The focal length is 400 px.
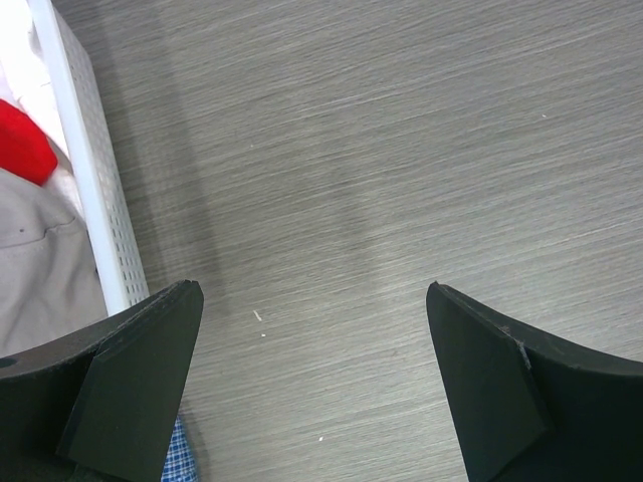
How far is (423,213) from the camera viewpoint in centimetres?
33.2

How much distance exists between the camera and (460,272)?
0.330m

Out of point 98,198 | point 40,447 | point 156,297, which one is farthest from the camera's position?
point 98,198

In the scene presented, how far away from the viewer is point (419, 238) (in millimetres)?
332

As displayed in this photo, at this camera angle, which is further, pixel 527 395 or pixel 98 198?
pixel 98 198

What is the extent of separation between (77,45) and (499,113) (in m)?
0.350

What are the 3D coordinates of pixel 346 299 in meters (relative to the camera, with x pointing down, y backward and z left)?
(0.048, -0.336, -0.020)

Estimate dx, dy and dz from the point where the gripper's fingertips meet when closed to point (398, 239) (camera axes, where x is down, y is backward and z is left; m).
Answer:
(-0.021, -0.184, -0.067)

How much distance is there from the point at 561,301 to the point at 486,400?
0.277 m

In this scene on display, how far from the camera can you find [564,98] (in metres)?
0.325

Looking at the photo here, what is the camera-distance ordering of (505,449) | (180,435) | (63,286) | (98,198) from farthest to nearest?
(180,435) → (63,286) → (98,198) → (505,449)

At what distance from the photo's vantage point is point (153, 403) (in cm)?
10.7

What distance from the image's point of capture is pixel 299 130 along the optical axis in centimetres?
33.8

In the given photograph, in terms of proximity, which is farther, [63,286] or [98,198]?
[63,286]

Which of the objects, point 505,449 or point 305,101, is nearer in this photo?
point 505,449

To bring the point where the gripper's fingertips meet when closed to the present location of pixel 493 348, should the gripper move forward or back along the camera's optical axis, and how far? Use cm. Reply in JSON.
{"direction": "back", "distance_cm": 5.5}

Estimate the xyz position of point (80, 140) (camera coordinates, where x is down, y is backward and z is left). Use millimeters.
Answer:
(-63, -240, 148)

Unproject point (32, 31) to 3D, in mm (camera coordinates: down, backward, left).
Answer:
(-131, -241, 179)

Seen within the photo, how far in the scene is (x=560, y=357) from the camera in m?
0.076

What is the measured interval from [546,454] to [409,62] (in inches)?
12.74

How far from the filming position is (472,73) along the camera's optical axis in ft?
1.079

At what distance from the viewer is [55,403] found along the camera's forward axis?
0.067 m

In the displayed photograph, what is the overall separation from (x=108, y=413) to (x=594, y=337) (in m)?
0.366

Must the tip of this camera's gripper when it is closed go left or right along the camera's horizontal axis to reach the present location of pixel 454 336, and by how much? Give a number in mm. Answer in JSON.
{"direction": "right", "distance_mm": 44}

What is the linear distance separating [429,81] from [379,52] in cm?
4.9

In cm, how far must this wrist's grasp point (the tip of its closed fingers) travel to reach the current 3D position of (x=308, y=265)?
18.8

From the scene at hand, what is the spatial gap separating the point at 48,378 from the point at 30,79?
26.1 cm
